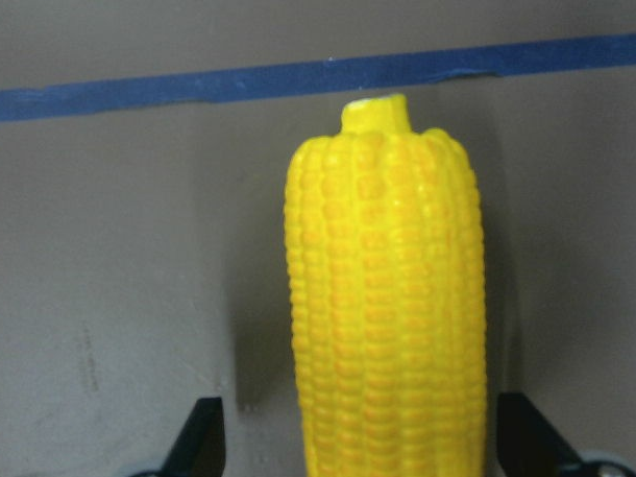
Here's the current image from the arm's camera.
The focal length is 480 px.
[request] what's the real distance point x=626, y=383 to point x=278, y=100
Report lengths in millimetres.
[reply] Best guess: 145 mm.
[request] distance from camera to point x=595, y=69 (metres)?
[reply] It's roughly 0.149 m from the lens.
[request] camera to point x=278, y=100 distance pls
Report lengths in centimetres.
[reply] 14.8 cm.
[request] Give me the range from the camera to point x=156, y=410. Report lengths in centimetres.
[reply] It's 15.6 cm away.
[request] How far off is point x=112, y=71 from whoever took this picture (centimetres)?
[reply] It's roughly 14.7 cm from the lens.
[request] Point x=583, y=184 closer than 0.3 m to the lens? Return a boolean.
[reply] True
